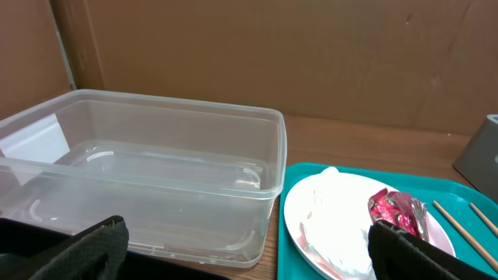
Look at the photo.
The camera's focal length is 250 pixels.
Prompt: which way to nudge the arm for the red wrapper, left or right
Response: right

